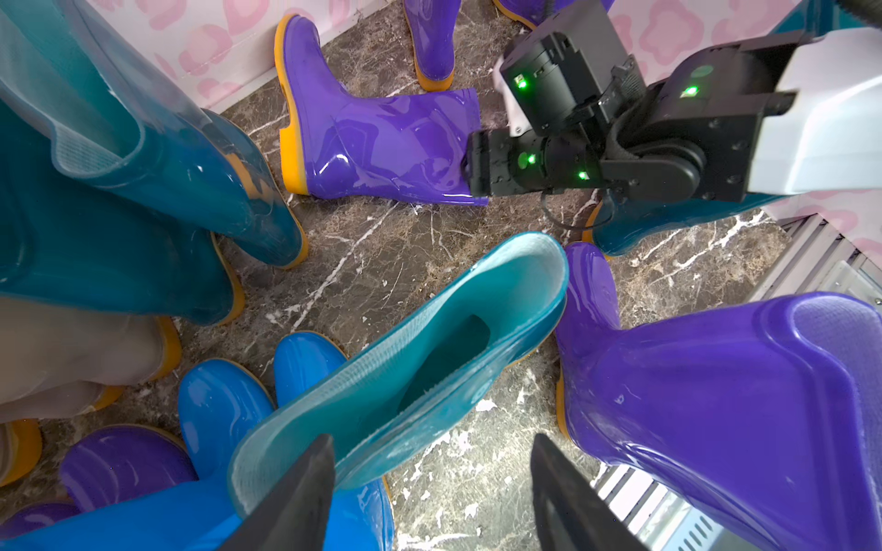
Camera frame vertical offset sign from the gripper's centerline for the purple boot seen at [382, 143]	up
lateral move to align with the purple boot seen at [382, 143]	64 millimeters to the left
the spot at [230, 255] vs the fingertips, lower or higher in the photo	higher
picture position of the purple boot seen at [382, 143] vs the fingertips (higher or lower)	higher
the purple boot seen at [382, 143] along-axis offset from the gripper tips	379 millimeters
